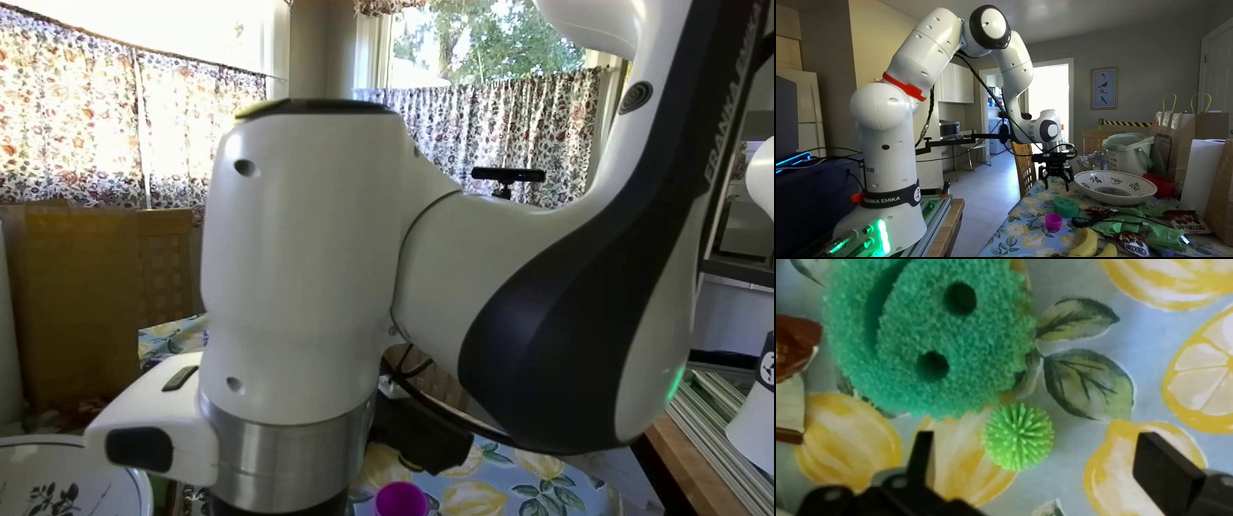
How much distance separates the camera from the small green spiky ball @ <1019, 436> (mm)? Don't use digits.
one hundred ninety-seven millimetres
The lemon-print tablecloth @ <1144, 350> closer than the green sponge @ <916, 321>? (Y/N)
N
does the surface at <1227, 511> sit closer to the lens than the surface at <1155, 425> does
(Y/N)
Y
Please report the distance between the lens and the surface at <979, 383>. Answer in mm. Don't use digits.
one hundred seventy-seven millimetres
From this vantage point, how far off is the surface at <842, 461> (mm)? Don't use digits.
two hundred thirty-five millimetres
